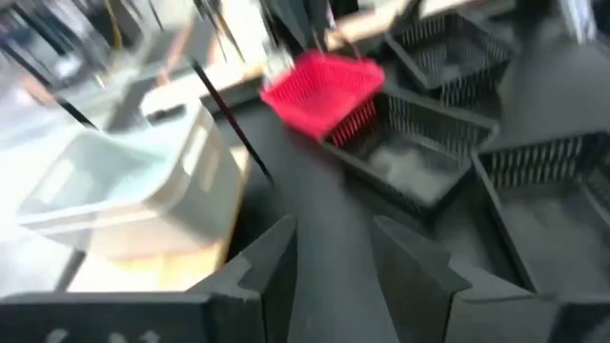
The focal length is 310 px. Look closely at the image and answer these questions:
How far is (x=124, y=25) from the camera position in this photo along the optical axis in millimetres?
3302

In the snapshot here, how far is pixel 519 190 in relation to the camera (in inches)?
11.59

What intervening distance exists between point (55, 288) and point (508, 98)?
0.642 meters

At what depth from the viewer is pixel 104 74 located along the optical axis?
3.116m

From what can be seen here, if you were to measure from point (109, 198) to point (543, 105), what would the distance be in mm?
540

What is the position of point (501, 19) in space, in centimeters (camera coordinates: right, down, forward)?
(29.4, -23.5, 46.3)

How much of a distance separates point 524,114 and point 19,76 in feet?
13.922

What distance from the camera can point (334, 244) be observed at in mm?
329

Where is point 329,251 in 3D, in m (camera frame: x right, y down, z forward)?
(0.023, 0.081, 0.326)

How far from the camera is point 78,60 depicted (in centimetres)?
316.4

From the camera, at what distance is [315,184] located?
39.0cm

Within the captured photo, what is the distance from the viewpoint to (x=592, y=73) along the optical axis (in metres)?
0.355

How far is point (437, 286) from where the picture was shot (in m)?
0.063

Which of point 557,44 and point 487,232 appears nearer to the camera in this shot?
point 487,232

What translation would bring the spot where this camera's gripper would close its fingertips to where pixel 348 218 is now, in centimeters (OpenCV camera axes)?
(3.5, 3.0, 23.5)

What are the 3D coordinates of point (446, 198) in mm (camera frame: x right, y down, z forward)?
(132, 23, 292)

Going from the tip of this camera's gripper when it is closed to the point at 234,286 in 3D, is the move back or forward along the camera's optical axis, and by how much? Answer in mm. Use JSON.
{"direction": "back", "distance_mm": 50}

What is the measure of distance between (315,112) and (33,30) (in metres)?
3.824

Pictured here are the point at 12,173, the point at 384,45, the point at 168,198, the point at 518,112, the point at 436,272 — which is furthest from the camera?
the point at 12,173

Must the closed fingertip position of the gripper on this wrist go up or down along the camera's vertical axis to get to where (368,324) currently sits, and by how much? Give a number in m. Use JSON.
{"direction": "down", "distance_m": 0.112}

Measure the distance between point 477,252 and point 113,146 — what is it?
432 millimetres

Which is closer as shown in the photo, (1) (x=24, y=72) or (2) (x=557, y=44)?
(2) (x=557, y=44)

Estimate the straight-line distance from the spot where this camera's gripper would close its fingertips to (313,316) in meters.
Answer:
0.213

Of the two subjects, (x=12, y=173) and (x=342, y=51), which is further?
(x=12, y=173)

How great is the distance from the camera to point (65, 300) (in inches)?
1.38

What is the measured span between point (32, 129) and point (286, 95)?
3.632 metres

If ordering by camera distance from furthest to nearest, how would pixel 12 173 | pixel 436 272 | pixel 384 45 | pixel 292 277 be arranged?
pixel 12 173, pixel 384 45, pixel 292 277, pixel 436 272
